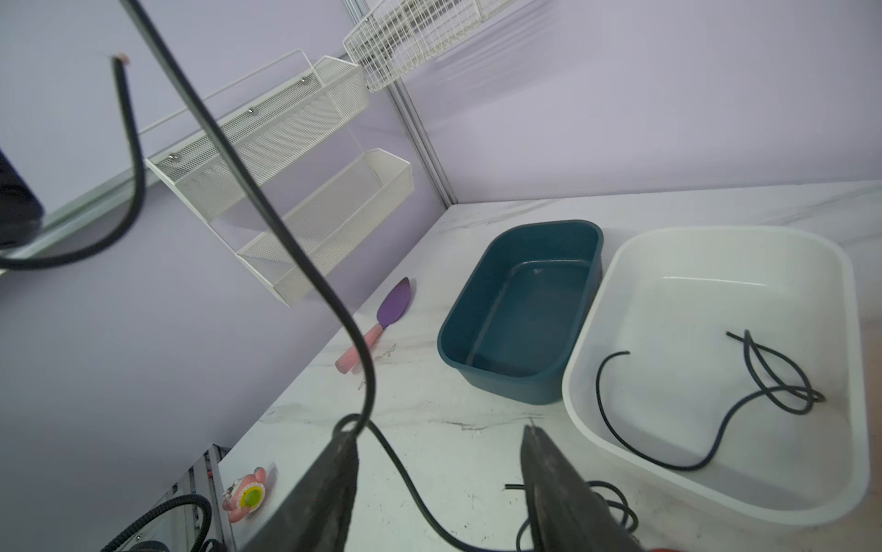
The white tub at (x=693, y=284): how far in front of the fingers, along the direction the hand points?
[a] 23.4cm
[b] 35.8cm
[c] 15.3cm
[a]
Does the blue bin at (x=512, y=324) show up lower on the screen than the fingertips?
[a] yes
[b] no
[b]
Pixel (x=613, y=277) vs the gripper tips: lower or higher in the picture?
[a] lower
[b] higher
[b]
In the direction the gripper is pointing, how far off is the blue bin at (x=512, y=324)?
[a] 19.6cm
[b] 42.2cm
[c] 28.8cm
[c]
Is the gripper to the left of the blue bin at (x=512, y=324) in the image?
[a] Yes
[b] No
[a]
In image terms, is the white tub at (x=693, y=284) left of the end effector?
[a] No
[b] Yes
[a]
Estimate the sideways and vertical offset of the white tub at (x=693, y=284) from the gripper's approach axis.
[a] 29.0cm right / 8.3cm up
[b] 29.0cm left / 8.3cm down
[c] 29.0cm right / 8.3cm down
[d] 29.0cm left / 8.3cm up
[c]
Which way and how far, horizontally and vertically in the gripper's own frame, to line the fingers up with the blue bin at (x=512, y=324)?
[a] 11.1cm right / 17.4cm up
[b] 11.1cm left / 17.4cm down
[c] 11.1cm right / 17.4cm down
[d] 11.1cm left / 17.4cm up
[c]
